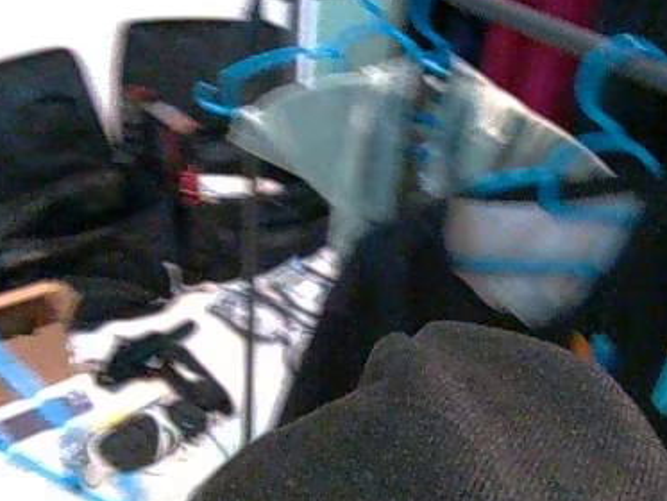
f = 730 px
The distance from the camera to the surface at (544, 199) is 484 millimetres.
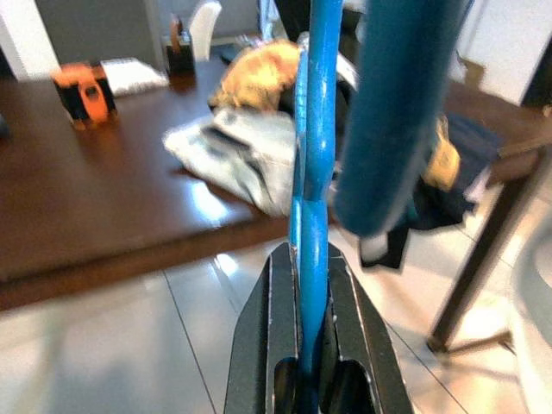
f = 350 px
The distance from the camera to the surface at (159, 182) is 408 millimetres.
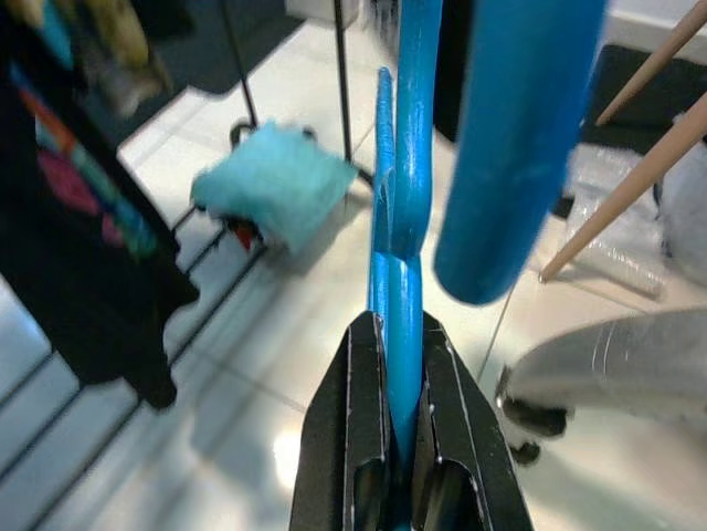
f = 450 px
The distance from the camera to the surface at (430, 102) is 91 millimetres.
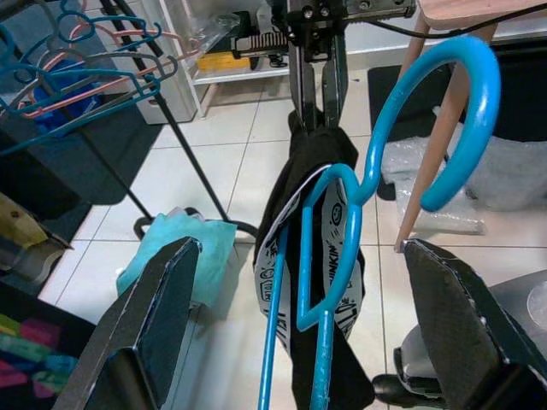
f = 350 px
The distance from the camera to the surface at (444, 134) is 757 millimetres.
